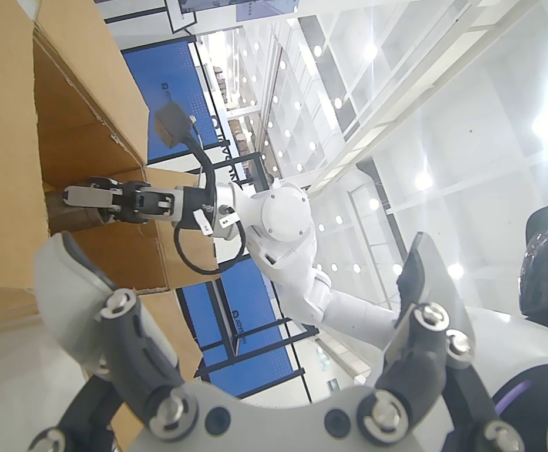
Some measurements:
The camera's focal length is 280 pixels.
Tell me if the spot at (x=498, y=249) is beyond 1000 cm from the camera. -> no
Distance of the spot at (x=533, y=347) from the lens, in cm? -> 33.9 cm
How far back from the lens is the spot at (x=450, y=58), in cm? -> 454.0 cm
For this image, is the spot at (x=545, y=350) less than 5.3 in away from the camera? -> no
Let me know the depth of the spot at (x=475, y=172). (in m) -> 4.924 m
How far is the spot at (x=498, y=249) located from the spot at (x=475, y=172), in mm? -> 1464 mm
